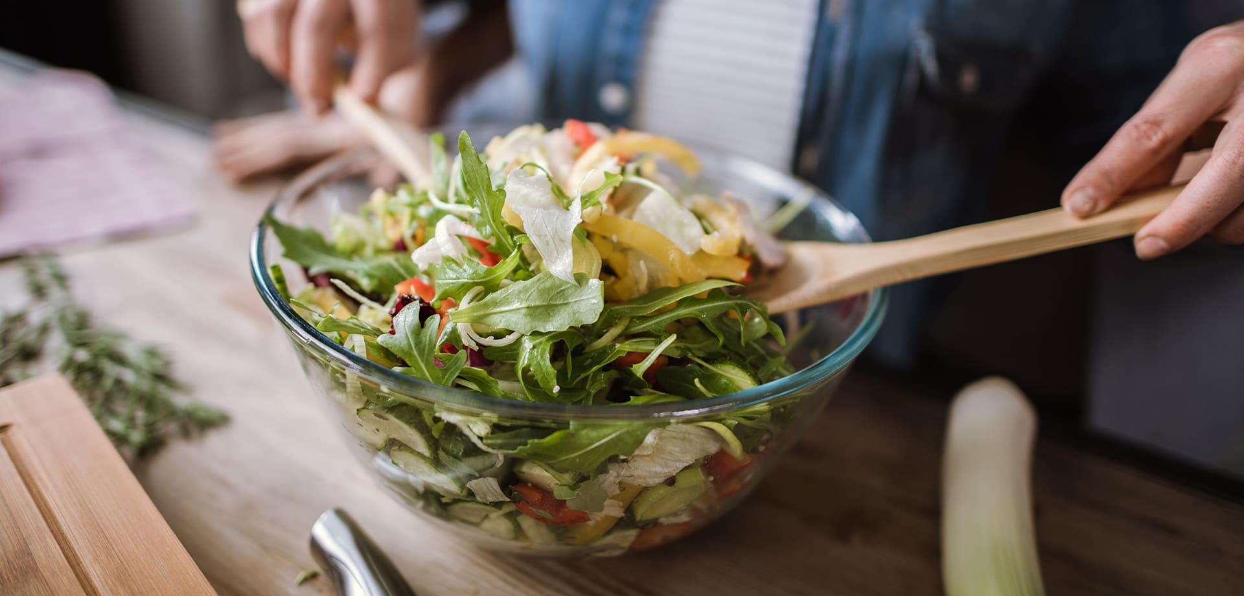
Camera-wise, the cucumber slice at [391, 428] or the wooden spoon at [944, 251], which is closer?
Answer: The cucumber slice
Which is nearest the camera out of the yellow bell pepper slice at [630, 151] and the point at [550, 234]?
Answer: The point at [550, 234]
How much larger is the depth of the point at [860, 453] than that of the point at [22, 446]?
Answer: 10.0 cm
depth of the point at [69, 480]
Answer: 36.3 cm
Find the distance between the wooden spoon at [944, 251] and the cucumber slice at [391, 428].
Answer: 24.6 cm
